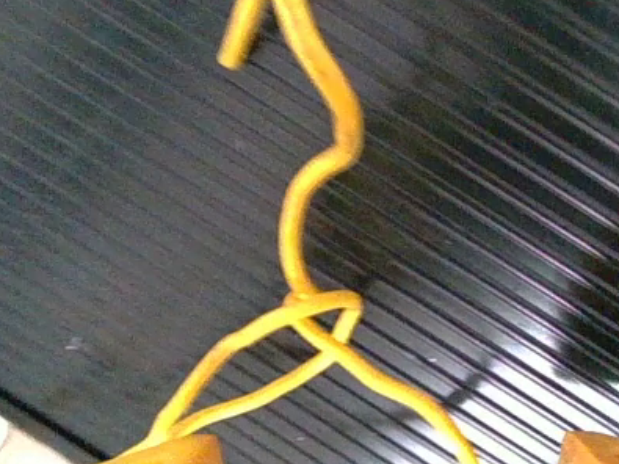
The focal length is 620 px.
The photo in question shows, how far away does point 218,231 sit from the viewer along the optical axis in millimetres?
110

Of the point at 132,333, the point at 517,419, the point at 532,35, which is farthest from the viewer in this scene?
the point at 132,333

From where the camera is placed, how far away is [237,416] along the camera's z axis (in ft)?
0.416

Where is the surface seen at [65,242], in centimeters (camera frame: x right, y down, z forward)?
(-4.6, 0.2, 12.4)

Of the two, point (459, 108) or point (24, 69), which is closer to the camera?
point (459, 108)

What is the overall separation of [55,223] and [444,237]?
0.243 feet

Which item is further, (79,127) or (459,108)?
(79,127)

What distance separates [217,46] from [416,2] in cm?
3.4

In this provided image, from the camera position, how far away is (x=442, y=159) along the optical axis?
9.4cm

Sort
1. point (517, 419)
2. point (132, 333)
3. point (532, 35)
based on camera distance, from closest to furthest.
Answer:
point (532, 35) → point (517, 419) → point (132, 333)

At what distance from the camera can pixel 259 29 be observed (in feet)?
0.316

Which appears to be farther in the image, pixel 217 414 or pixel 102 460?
pixel 102 460

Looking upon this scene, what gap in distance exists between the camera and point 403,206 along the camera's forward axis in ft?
0.319

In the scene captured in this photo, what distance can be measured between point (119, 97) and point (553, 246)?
0.075 m

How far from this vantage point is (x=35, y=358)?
0.458 feet

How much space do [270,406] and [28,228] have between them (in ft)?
0.191

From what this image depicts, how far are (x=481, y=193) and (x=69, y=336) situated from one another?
0.090 m

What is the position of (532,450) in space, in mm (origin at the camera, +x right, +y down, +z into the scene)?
(40, 39, 107)

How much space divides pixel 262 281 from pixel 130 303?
0.097 ft

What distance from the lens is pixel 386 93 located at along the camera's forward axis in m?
0.091

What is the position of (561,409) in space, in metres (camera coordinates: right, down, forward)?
(0.044, 0.031, 0.102)

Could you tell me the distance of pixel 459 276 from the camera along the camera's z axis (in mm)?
98

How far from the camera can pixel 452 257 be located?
97 mm
